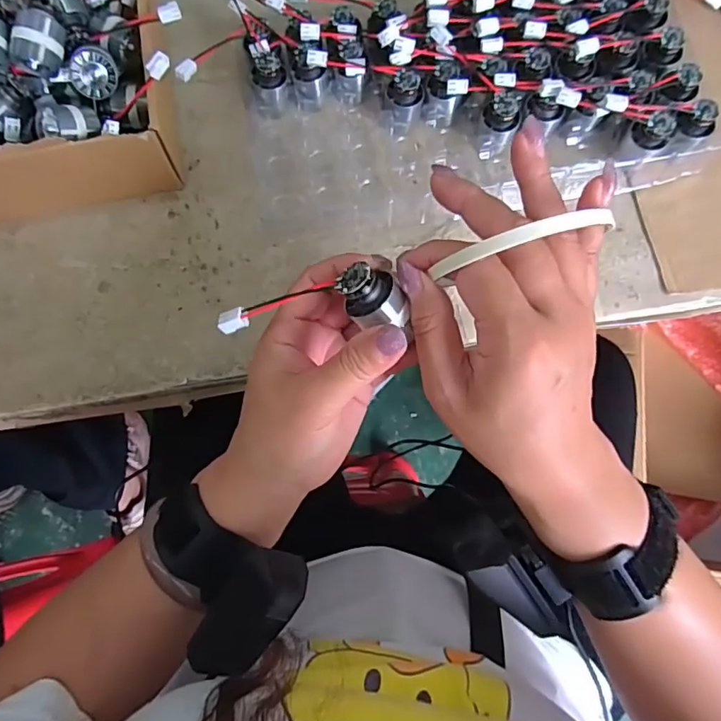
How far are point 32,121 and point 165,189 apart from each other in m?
0.093

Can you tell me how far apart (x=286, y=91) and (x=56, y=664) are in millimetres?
395

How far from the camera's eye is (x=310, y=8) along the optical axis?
36.5cm

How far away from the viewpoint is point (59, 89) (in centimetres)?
34.8

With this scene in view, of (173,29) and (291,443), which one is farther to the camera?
(173,29)

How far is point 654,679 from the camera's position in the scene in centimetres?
26.6

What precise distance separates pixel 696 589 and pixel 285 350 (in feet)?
0.765

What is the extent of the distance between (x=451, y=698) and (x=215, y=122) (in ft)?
1.352

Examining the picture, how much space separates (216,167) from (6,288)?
179 mm

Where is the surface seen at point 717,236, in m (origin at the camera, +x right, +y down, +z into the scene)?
(0.259, -0.091, 0.384)

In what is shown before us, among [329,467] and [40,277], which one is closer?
[329,467]

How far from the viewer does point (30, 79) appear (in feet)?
1.066

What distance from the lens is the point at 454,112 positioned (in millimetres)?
383

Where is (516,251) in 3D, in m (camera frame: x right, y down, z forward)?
(0.064, -0.046, 0.215)

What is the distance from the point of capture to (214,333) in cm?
35.8

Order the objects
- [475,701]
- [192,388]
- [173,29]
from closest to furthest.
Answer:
[475,701] < [192,388] < [173,29]

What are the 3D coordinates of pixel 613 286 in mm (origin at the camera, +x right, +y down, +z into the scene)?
(180, -54, 375)

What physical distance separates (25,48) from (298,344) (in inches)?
10.17

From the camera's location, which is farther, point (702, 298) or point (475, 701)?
point (702, 298)

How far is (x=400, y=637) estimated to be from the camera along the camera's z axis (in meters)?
0.340

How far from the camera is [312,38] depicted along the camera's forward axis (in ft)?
1.171

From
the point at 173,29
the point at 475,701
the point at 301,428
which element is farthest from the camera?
the point at 173,29

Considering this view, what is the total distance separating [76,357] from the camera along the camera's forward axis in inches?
13.90
